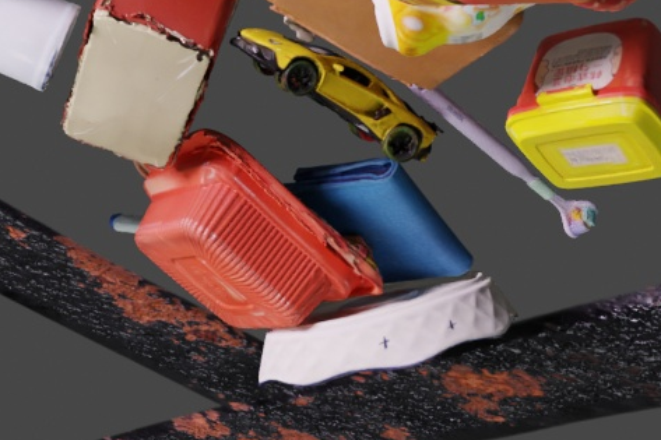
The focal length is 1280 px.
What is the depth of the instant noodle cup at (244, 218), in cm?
96.8
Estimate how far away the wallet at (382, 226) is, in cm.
98.6
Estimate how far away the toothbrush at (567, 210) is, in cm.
87.7
